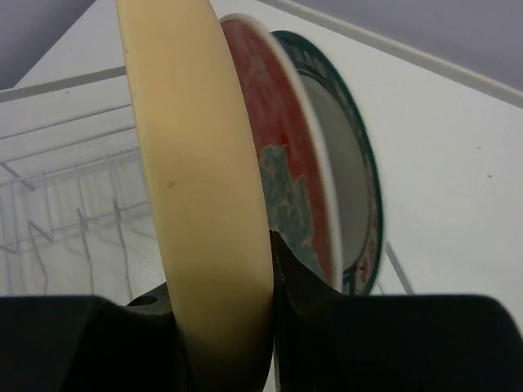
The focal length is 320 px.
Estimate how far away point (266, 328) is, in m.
0.075
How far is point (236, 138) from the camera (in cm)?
6.7
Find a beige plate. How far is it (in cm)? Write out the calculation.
Location: (198, 154)
Opposite edges: (151, 200), (260, 180)
Size in the image = √((260 − 151)² + (200 − 180)²) = 111 px
Real size ≈ 2.3 cm
Distance from the camera = focal length × real size / size in the image = 320 × 2.3 / 111 = 6.6 cm
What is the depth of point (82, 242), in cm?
30.9
